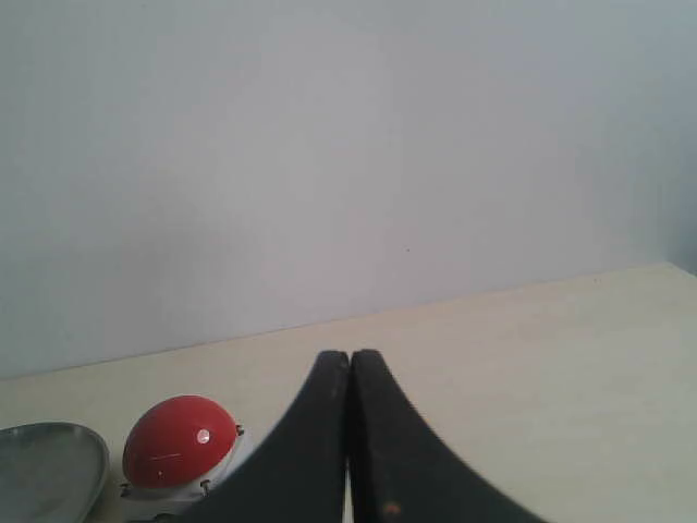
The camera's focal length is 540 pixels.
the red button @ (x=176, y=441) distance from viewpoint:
42.1 cm
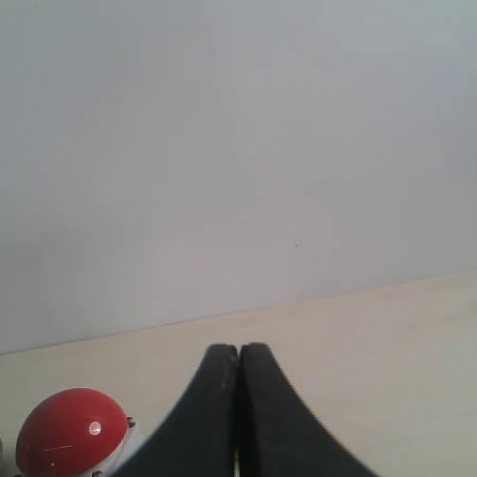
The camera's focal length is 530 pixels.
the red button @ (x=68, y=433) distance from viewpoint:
42.1 cm
